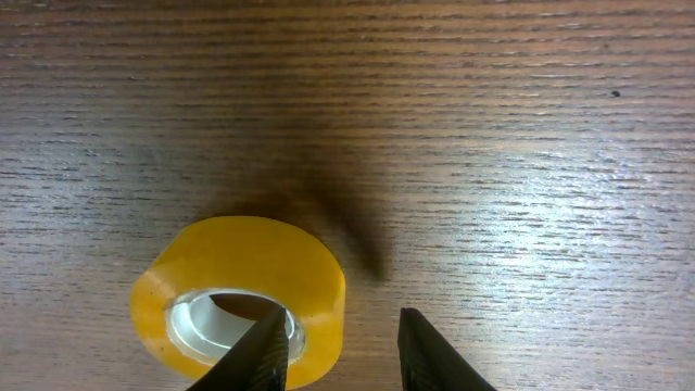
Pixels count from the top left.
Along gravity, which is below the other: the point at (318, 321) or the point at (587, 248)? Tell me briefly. The point at (587, 248) is lower.
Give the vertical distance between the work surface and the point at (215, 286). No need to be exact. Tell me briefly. It's 2 cm up.
